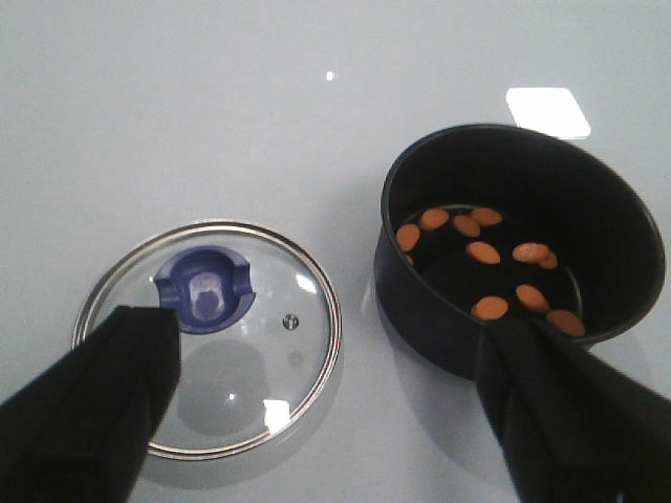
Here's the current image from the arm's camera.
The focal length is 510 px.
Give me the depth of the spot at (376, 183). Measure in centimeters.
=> 43.2 cm
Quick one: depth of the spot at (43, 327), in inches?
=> 13.3 in
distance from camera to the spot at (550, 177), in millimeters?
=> 362 mm
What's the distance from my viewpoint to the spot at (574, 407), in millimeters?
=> 79 mm
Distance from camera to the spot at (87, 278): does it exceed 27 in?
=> nope
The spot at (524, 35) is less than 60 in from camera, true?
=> yep
